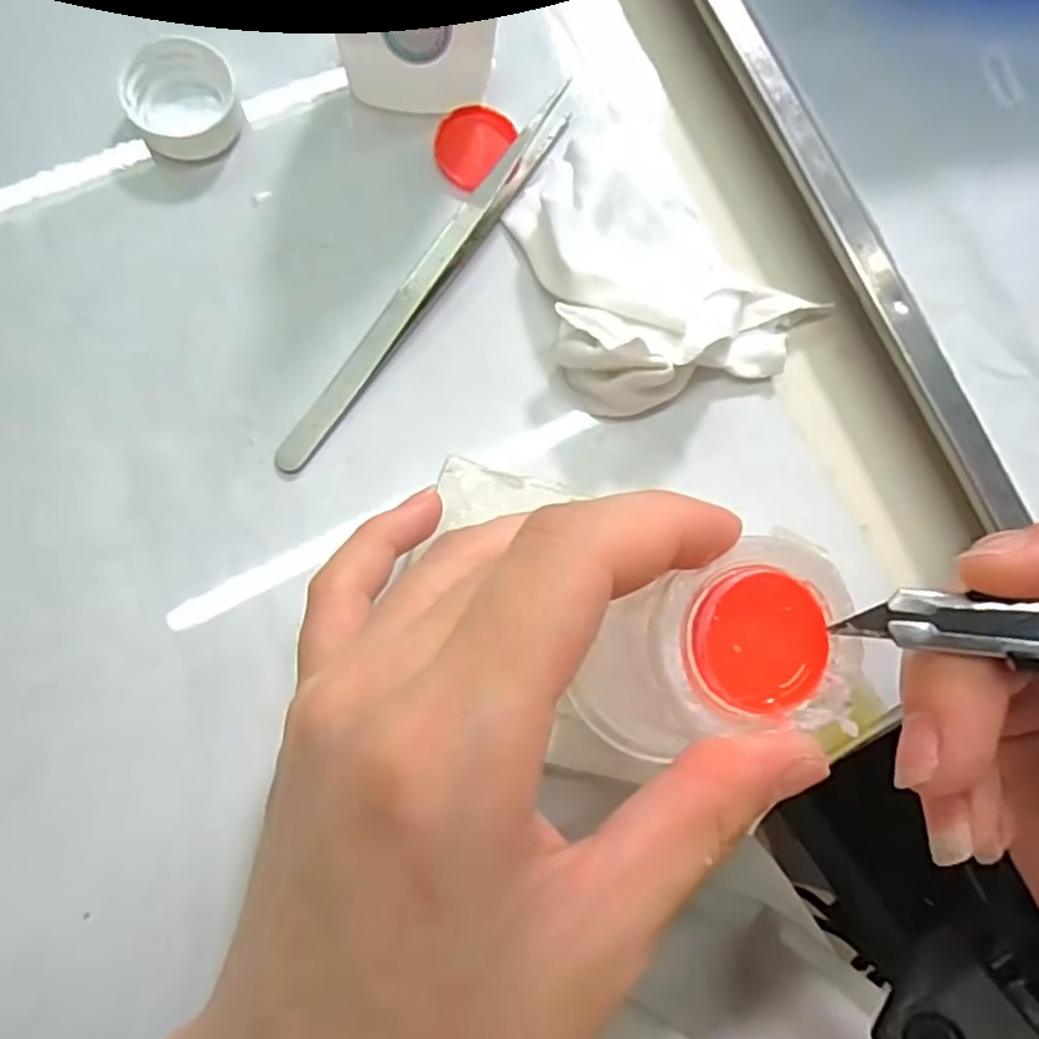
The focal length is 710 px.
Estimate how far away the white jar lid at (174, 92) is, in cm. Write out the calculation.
Edges: (181, 36), (181, 163)
True span across the view ~ 3.5 cm
Apparent span = 163 - 36 = 127 px
Depth = focal length * true span / apparent span = 710 * 3.5 / 127 = 19.6 cm
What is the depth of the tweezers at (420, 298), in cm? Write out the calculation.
Edges: (570, 102), (278, 471)
True span across the view ~ 13.3 cm
Apparent span = sqrt((570 - 278)**2 + (471 - 102)**2) = 471 px
Depth = focal length * true span / apparent span = 710 * 13.3 / 471 = 20.0 cm
